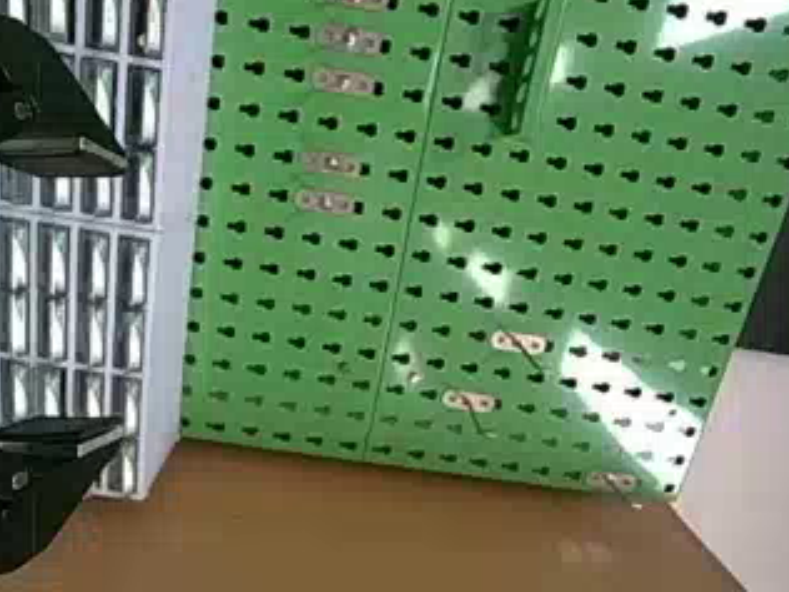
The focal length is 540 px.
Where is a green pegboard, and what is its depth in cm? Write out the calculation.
Position in the image: (588, 123)
Edge pixels: (204, 194), (771, 246)
Apparent span = √((771 - 204)² + (246 - 194)²) = 569 px
True span ≈ 85.3 cm
Distance from the camera = focal length · true span / apparent span = 540 · 85.3 / 569 = 81.0 cm
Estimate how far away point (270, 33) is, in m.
0.73
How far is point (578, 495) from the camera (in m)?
0.95
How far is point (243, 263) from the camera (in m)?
0.82
